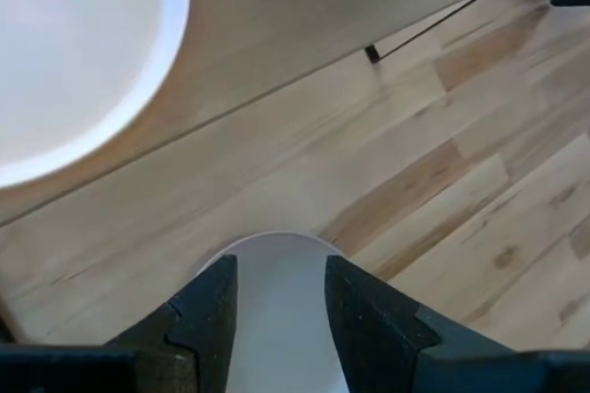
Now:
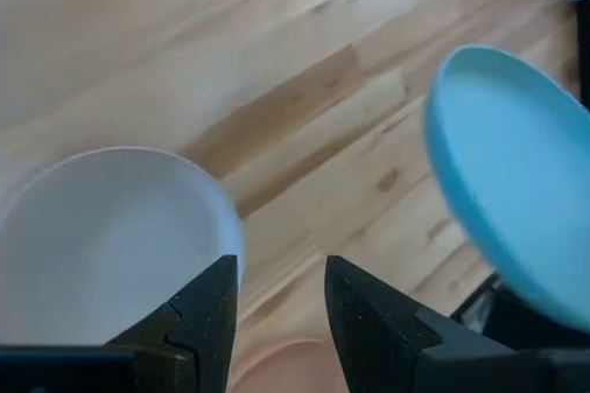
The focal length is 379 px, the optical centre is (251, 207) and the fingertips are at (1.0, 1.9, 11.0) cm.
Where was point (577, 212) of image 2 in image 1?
out of view
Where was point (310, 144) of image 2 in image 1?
[426, 224]
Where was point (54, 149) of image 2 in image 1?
[220, 237]
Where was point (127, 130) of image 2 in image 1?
[275, 218]
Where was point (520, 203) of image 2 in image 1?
out of view
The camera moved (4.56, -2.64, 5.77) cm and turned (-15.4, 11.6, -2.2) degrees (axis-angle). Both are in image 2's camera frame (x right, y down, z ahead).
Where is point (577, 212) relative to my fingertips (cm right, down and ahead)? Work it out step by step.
In image 1: out of view, so can't triangulate
Depth ≈ 24.0 cm
Right of the camera ≈ 20.9 cm
Down from the camera ≈ 0.3 cm
Offset = (right, down, depth) − fingertips = (20.9, 0.3, 24.0) − (1.0, 1.9, 11.0) = (19.9, -1.6, 13.0) cm
Would the fingertips close on that exact spot? no
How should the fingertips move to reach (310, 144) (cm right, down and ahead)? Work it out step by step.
In image 1: (426, 224)
Lens distortion: small
Corrected for the turn = (426, 224) rotated by (15.4, -11.6, 2.2) degrees = (343, 128)
Shift in x = 343 − 310 = 33 px
Pixels from centre = 343 − 251 = 92 px
Depth = (focal length × move right − pixels from centre × move ahead) ÷ shift = (379 × 4.56 − 92 × 5.77) ÷ 33 = (1728.24 − 530.84) ÷ 33 = 1197.4 ÷ 33 = 36.3 cm
Right of the camera = (x − centre x) × depth ÷ focal length = (310 − 251) × 36.3 ÷ 379 = 5.7 cm
Down from the camera = (y − centre y) × depth ÷ focal length = (144 − 207) × 36.3 ÷ 379 = -6.0 cm
Offset = (right, down, depth) − fingertips = (5.7, -6.0, 36.3) − (1.0, 1.9, 11.0) = (4.7, -7.9, 25.3) cm
Would the fingertips close on that exact spot? no
